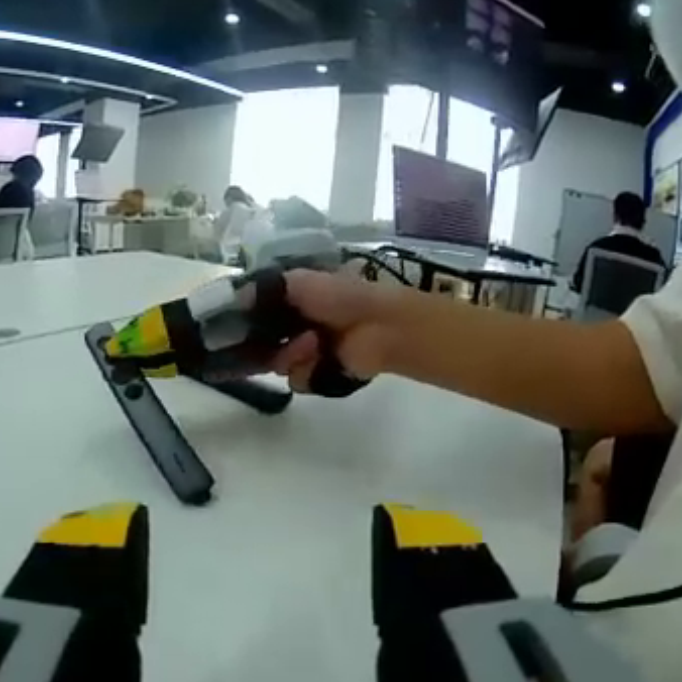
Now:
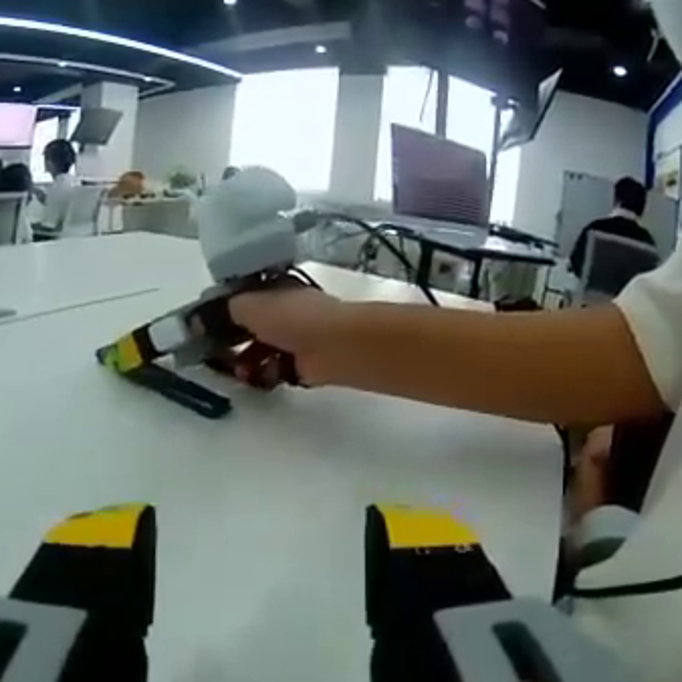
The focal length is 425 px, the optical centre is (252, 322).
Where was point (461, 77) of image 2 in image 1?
[461, 97]
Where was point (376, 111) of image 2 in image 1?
[376, 131]
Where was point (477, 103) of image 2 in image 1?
[477, 123]
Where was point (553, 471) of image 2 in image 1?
[555, 485]
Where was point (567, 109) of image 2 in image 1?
[567, 127]
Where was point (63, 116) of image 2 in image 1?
[65, 132]
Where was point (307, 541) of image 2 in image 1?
[312, 558]
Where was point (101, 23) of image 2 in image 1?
[105, 39]
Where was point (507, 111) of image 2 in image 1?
[507, 131]
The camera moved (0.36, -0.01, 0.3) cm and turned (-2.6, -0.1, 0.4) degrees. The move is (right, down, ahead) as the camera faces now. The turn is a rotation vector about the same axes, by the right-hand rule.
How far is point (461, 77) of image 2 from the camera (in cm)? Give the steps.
Match in image 1: (461, 97)
Lens distortion: too large to triangulate
Depth ~ 80.0 cm
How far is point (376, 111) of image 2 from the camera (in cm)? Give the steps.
Match in image 1: (376, 131)
Lens distortion: too large to triangulate
Depth ~ 432.7 cm
